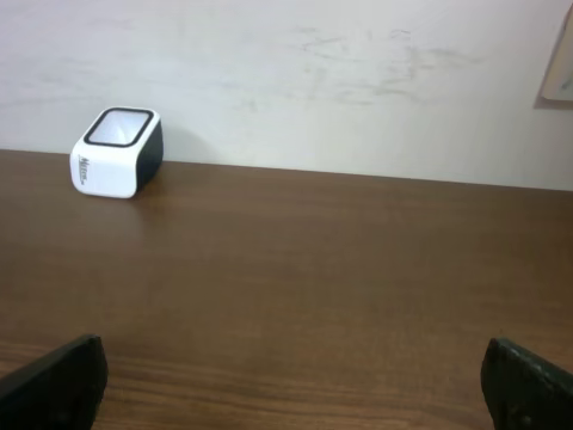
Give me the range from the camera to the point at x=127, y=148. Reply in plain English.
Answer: The distance from the camera to the point at x=127, y=148 is 49.8 cm.
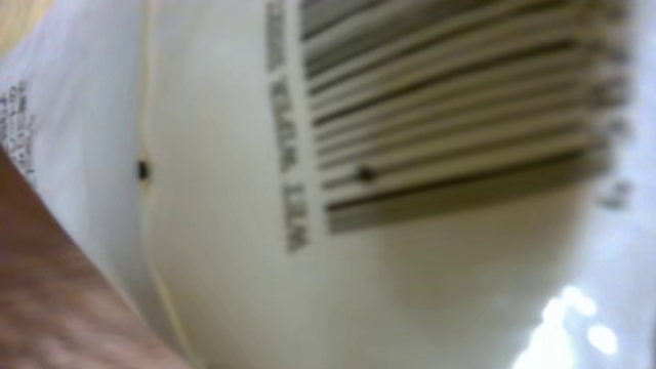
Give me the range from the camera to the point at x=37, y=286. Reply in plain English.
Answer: The distance from the camera to the point at x=37, y=286 is 24.3 cm.
